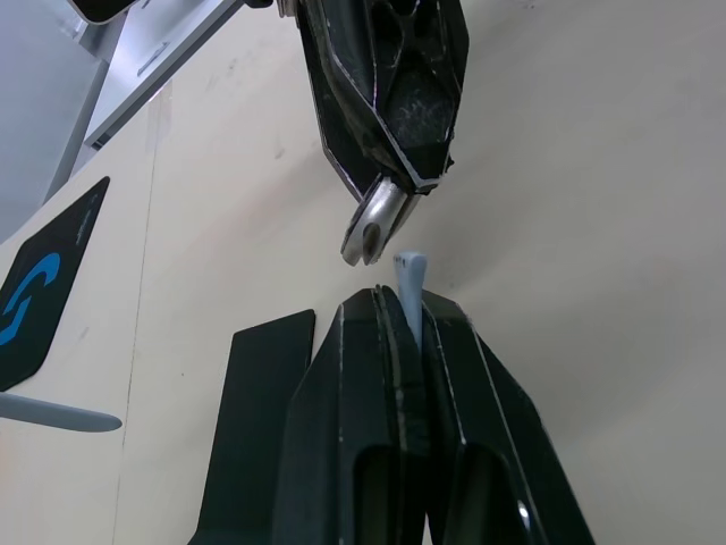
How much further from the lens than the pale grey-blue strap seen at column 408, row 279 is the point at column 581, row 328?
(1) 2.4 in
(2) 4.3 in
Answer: 1
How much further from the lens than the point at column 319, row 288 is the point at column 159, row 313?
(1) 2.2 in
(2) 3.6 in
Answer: 2
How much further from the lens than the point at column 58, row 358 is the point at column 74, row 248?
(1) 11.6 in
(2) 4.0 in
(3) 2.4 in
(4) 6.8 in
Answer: 2
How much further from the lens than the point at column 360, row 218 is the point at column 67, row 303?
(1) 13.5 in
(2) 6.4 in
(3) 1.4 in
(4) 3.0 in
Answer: 1
